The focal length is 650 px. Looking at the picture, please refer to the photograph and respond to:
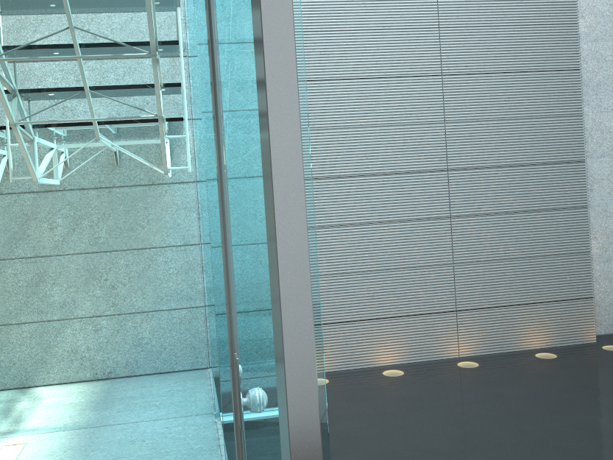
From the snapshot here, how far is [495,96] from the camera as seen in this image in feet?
14.2

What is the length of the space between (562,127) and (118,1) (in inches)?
123

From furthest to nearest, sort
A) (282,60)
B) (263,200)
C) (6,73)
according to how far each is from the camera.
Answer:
(6,73) → (263,200) → (282,60)

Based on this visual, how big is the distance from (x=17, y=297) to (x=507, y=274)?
3158mm

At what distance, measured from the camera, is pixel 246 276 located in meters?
0.93

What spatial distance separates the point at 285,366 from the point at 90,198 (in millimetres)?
3749

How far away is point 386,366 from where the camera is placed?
4.29m

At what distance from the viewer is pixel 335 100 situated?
4.14 meters

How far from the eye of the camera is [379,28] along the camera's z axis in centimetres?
416

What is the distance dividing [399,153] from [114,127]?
6.00ft

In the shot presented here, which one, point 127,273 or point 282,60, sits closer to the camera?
point 282,60

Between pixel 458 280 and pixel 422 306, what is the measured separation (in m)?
0.30

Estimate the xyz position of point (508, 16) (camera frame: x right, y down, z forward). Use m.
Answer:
(1.34, -1.42, 4.32)

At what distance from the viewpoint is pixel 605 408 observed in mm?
3330

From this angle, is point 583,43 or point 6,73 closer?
point 6,73

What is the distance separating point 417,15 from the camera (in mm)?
4206

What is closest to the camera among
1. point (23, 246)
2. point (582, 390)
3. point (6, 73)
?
point (6, 73)

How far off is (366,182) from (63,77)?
2.02 metres

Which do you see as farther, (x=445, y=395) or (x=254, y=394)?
(x=445, y=395)

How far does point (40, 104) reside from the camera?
3.96 metres

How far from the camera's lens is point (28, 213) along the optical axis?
3.99 metres

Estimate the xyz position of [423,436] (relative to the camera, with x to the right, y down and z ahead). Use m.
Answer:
(0.54, 0.96, 3.09)

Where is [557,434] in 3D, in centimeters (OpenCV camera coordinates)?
(113, 92, 303)
